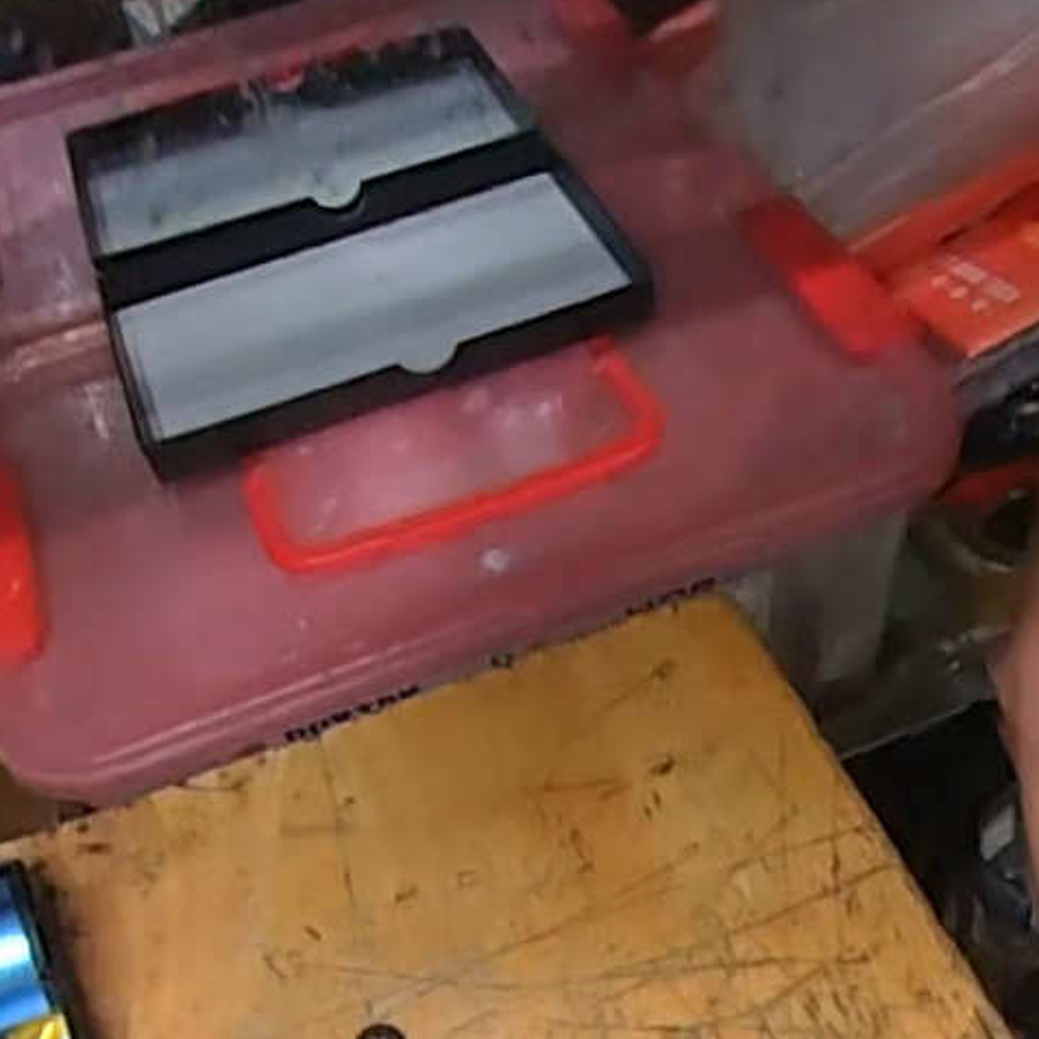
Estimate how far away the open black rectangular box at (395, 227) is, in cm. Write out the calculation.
Opposite edges: (134, 432), (645, 263)
Actual size ≈ 20.3 cm
Size in pixels = sqrt((645 - 134)^2 + (432 - 263)^2) = 538 px
Focal length ≈ 1220 px
Depth = focal length * actual size / size in pixels = 1220 * 20.3 / 538 = 46.0 cm
